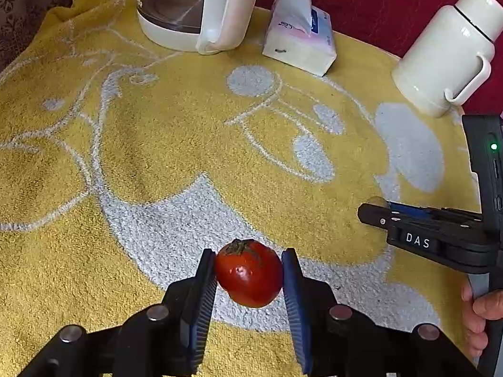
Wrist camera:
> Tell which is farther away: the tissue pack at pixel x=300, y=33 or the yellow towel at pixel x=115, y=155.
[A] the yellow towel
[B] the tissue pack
[B]
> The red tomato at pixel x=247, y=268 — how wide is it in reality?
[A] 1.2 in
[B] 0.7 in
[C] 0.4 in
[A]
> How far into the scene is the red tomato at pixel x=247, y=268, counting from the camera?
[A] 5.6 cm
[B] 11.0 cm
[B]
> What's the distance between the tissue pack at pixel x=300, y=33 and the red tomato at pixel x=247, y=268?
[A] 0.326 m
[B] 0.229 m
[A]
